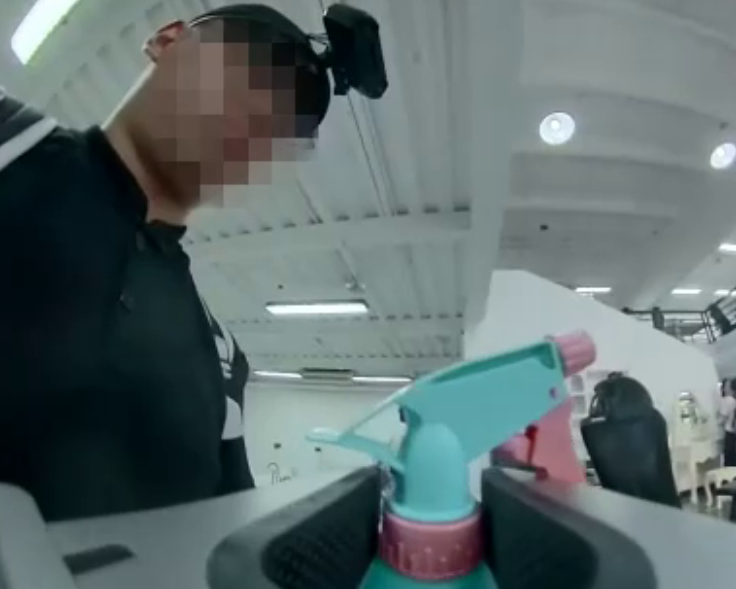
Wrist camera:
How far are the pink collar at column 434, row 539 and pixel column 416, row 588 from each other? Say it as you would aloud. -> Seventeen millimetres.
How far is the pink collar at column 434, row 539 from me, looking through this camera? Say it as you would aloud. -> Sixty-two millimetres.
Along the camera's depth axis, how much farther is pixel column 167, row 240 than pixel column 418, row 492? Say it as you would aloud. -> Two hundred ninety-two millimetres.
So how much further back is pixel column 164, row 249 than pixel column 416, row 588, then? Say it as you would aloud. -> Three hundred three millimetres.
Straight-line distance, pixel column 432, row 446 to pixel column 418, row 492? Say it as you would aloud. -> Fourteen millimetres.
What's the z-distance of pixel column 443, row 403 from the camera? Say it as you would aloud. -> Ninety-two millimetres.
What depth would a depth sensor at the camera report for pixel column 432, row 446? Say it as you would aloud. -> Seventy-nine millimetres.
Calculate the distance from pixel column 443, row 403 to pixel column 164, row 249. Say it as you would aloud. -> Four hundred nine millimetres.
